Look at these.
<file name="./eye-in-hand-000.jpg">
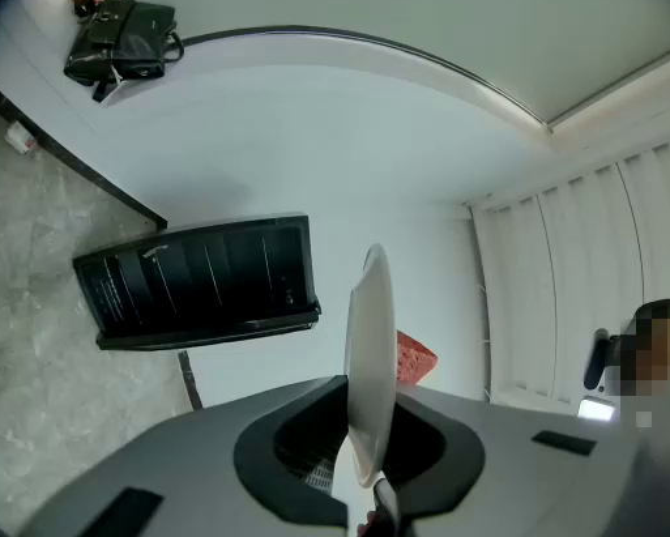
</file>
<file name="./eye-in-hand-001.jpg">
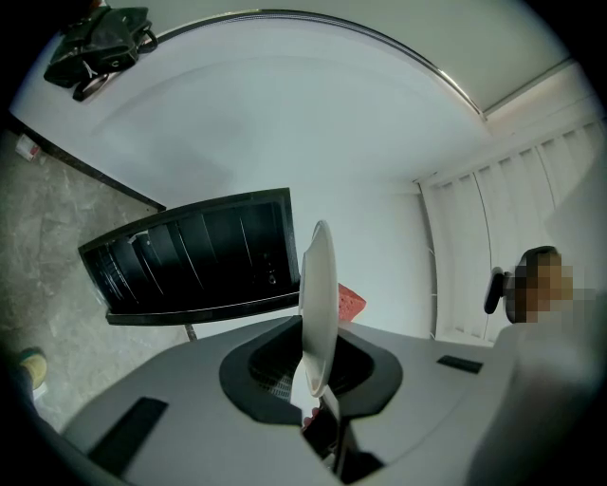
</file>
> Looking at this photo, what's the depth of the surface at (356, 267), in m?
Roughly 1.24 m from the viewpoint.
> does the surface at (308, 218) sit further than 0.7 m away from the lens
Yes.
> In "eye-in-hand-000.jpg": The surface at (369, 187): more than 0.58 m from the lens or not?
Yes.
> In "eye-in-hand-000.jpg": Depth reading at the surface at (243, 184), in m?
1.01 m from the camera.
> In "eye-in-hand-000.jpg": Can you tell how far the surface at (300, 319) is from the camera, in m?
Approximately 0.74 m.
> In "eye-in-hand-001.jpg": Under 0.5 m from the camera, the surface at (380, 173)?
No.
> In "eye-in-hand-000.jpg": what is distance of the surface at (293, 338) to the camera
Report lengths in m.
Maybe 1.34 m.
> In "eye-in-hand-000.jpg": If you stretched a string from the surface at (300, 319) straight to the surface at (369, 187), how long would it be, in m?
Roughly 0.98 m in a straight line.
